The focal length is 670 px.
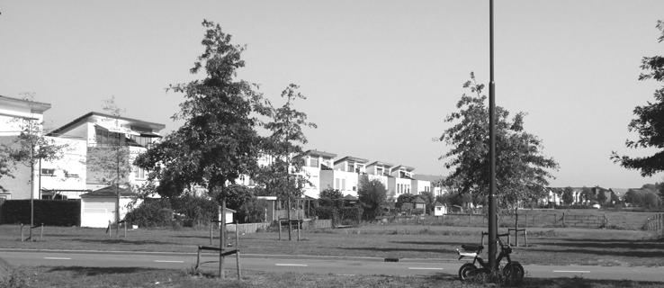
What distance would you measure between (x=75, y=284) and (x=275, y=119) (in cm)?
2101

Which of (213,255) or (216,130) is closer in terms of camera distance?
(216,130)

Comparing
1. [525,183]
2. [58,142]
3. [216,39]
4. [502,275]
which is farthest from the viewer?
[58,142]

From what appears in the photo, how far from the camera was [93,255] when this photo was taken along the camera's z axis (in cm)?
2448

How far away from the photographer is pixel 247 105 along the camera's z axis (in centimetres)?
1684

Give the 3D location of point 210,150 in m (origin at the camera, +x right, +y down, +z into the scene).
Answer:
(-2.92, 0.16, 16.12)

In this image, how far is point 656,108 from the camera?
1712cm

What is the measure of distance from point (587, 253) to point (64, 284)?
20829mm

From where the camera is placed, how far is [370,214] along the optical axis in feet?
259

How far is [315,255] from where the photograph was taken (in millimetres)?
24984

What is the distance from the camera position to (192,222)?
50.5 metres

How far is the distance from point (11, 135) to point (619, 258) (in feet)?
157

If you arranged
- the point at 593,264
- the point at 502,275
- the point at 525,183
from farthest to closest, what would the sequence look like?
the point at 525,183, the point at 593,264, the point at 502,275

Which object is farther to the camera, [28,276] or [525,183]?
[525,183]

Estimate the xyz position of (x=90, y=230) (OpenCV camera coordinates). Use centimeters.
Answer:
(-1586, 570, 4425)

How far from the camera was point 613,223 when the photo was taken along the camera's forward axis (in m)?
69.4

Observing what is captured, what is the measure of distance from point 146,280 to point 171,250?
11.4m

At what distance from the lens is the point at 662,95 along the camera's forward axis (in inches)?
687

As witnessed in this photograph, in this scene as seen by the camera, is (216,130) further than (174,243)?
No

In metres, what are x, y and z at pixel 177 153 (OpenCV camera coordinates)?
(-3.70, 0.23, 16.17)

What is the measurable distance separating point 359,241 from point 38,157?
17.0 m

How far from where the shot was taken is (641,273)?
1938 centimetres

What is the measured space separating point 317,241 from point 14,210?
26602 mm
